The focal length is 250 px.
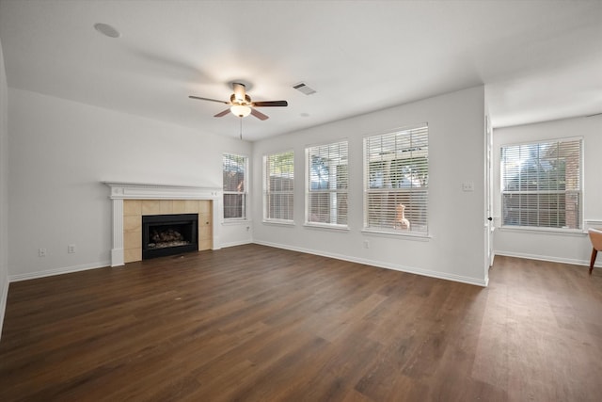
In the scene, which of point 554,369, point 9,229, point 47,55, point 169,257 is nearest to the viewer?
point 554,369

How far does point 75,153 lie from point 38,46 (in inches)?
82.1

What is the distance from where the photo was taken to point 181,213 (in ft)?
18.1

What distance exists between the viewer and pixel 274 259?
502 cm

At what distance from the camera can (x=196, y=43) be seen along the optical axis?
8.55 ft

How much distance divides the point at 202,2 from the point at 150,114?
3439mm

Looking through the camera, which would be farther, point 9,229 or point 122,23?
point 9,229

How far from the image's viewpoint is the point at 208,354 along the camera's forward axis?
1.96 metres

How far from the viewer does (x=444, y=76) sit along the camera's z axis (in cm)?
327

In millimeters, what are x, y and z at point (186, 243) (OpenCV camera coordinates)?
(-2638, 977, 5723)

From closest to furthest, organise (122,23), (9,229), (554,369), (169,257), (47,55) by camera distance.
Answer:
1. (554,369)
2. (122,23)
3. (47,55)
4. (9,229)
5. (169,257)

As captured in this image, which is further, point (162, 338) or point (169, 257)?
point (169, 257)

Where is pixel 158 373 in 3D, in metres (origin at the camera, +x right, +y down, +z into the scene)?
(-1.00, 1.21, 1.74)

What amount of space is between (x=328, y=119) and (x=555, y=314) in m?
4.33

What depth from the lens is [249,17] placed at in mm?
2234

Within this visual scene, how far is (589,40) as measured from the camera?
2.50 m

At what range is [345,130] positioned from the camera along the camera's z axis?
197 inches

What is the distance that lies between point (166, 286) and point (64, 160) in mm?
2864

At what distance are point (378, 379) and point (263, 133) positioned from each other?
5465 millimetres

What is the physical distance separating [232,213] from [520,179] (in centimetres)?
669

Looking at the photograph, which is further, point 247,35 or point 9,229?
point 9,229

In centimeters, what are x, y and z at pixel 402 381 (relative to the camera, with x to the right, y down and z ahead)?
(68, 122, 167)

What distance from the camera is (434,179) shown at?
12.9 ft
